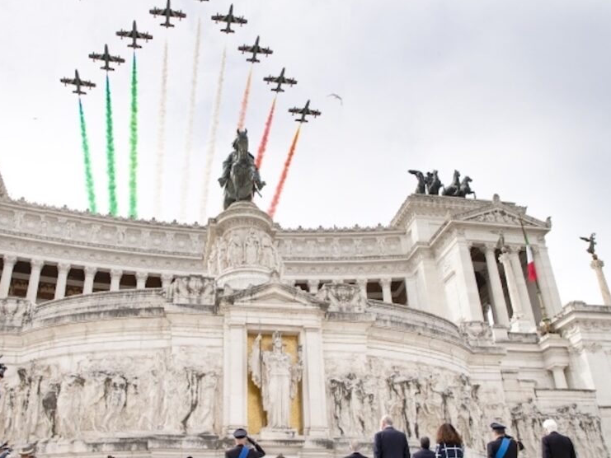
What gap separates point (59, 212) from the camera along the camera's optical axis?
59.2 m

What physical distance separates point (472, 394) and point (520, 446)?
10.0 m

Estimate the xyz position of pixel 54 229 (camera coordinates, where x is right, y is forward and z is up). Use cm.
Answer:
(-2444, 5886, -4)

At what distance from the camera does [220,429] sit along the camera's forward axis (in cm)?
1834

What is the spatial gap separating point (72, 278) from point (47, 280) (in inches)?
97.6

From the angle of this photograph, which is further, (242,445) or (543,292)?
(543,292)

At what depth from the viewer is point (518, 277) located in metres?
58.9

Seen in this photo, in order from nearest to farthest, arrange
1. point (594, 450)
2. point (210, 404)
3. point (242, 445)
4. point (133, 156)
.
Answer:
point (242, 445) < point (210, 404) < point (594, 450) < point (133, 156)

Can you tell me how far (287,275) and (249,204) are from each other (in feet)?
122

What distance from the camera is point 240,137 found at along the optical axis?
29.7 m

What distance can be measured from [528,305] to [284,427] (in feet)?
145

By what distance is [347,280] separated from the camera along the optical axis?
62091 millimetres

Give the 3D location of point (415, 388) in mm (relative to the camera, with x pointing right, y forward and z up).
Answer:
(3780, 21280, -5478)

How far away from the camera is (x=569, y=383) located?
4196 centimetres

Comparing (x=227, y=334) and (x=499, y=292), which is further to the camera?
(x=499, y=292)

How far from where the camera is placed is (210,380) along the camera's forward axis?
19.0 m

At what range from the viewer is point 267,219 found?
27.5 m

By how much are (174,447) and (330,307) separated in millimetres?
6940

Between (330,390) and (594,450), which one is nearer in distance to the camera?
(330,390)

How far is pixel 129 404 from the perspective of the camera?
741 inches

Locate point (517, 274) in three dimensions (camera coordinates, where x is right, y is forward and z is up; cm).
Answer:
(1989, 5905, -433)

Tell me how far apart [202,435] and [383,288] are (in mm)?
46416

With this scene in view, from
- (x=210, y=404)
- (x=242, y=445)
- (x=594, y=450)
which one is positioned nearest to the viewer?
(x=242, y=445)
